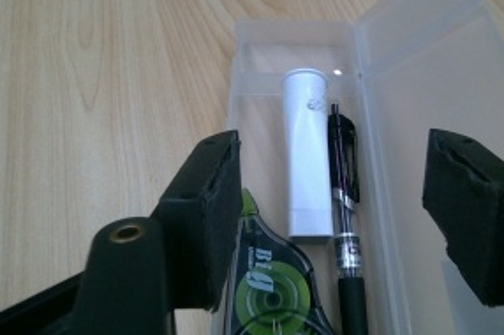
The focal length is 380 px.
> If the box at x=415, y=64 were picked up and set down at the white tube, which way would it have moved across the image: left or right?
Left
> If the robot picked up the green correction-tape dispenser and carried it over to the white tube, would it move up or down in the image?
Up
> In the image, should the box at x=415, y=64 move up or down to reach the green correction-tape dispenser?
Down
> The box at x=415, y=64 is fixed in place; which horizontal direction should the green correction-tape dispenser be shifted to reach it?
Right
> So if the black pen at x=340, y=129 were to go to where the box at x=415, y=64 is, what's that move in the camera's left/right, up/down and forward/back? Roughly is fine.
0.04 meters right, 0.03 meters up, 0.00 meters back
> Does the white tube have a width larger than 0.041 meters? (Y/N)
N
